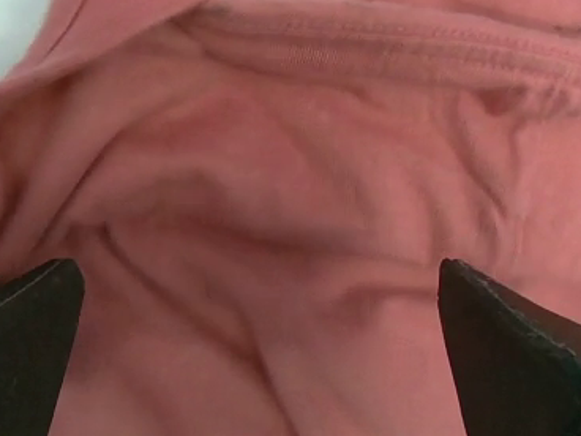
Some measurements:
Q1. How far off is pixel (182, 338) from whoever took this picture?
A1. Somewhere near 0.179 m.

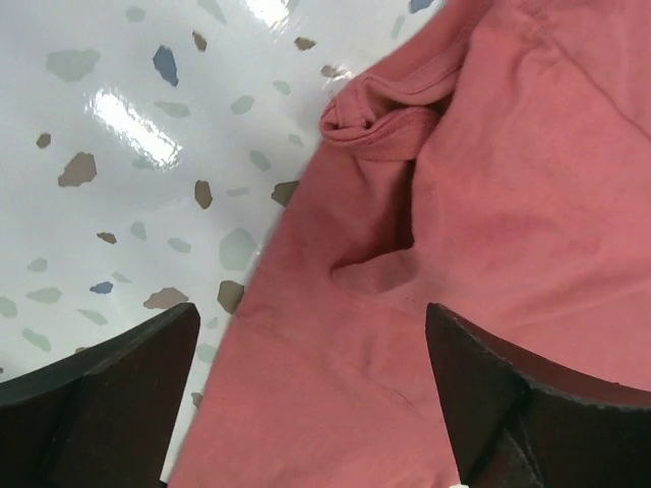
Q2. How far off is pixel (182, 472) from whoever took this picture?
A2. Somewhere near 0.248 m.

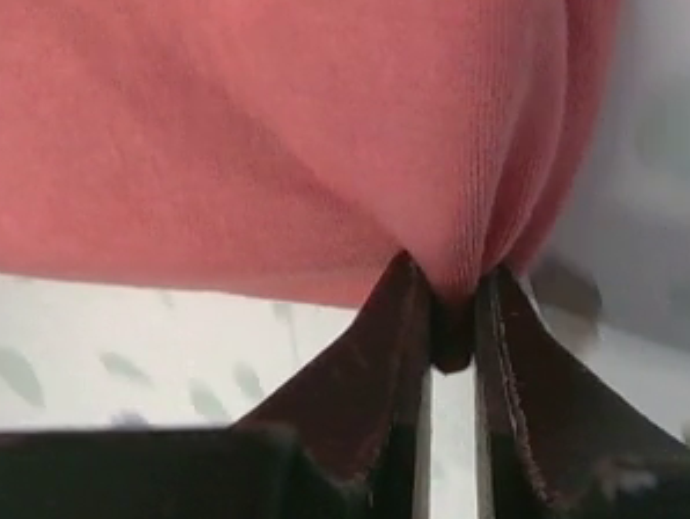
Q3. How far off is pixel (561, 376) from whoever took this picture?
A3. Somewhere near 0.092 m.

